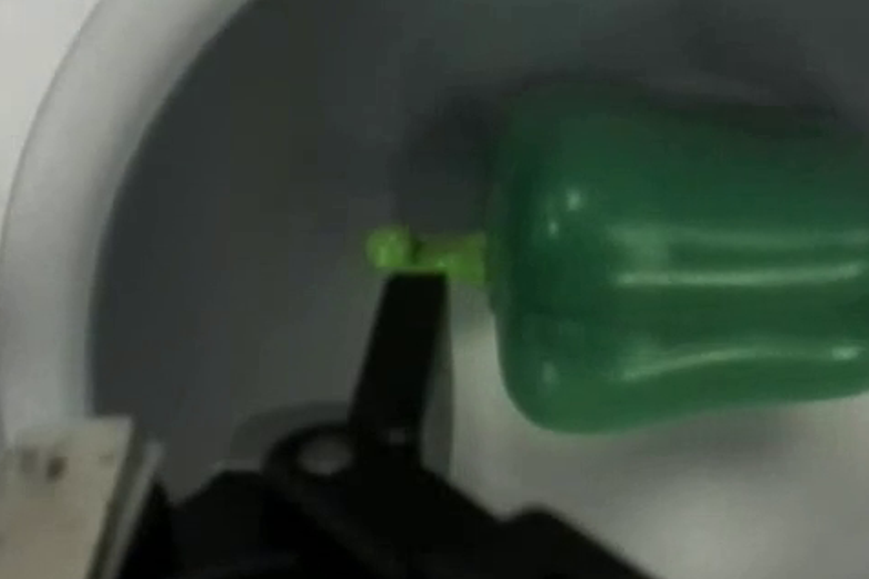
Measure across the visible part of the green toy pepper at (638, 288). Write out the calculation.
Actual size ≈ 3.6 cm
Endpoints: (638, 103), (638, 424)
Size in pixels = 424 − 103 = 321 px
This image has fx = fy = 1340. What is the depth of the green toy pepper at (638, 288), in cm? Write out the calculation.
Depth = focal length × actual size / size in pixels = 1340 × 3.6 / 321 = 15.0 cm
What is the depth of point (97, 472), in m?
0.109
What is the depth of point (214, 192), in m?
0.145
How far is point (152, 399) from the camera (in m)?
0.153
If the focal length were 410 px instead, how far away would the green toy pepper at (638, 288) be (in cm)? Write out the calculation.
Depth = focal length × actual size / size in pixels = 410 × 3.6 / 321 = 4.6 cm
